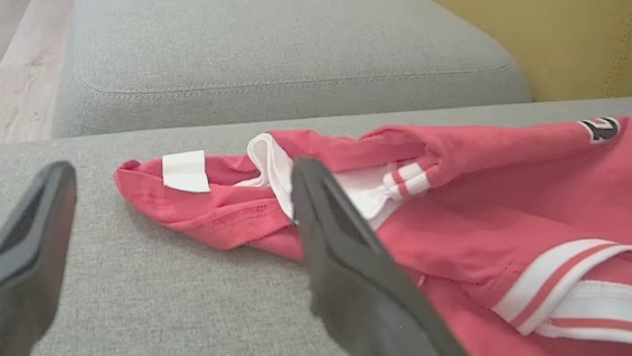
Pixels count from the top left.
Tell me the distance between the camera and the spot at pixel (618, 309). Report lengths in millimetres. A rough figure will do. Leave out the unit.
237
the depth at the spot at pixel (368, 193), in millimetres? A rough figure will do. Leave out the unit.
279
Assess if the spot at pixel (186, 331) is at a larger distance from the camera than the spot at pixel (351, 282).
Yes
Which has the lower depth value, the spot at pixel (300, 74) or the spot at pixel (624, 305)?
spot at pixel (624, 305)
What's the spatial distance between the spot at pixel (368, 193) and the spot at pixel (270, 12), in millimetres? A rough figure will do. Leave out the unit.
480
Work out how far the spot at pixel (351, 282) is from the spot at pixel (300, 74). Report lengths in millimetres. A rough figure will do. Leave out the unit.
546
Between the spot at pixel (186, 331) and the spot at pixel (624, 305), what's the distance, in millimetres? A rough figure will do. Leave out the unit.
172
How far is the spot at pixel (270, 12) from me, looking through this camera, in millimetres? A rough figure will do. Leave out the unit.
698
